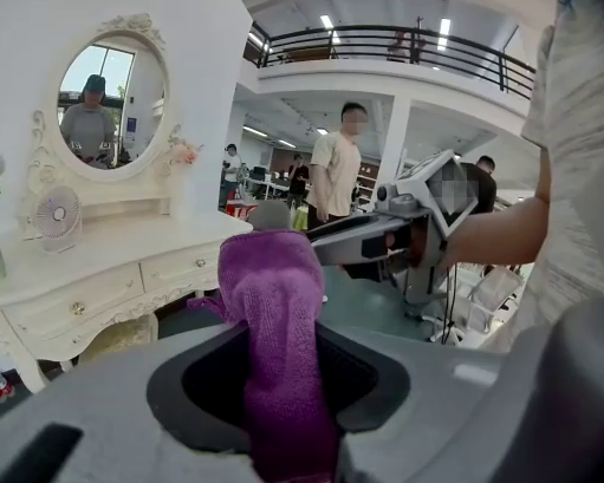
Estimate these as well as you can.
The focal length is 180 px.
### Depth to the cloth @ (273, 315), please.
About 9.7 centimetres from the camera.

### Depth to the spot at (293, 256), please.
About 12.3 centimetres from the camera.

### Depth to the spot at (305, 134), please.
About 435.6 centimetres from the camera.

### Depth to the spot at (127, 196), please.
About 50.9 centimetres from the camera.

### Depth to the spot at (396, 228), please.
About 15.6 centimetres from the camera.

